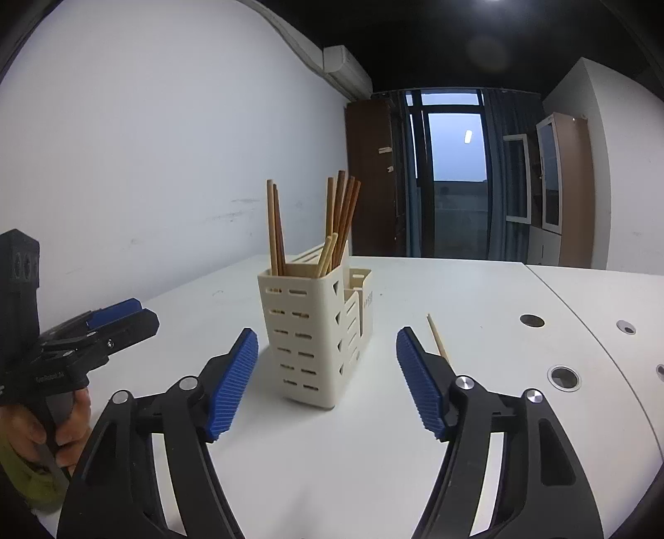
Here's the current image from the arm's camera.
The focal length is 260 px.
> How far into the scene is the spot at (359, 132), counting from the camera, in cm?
Looks like 216.1 centimetres.
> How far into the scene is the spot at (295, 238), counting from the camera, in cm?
Looks like 154.9 centimetres.
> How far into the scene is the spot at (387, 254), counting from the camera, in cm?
Looks like 237.0 centimetres.
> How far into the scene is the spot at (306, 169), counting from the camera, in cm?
Looks like 160.7 centimetres.
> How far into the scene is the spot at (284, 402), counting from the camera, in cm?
Looks like 28.5 centimetres.
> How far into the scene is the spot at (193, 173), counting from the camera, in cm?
Looks like 83.5 centimetres.
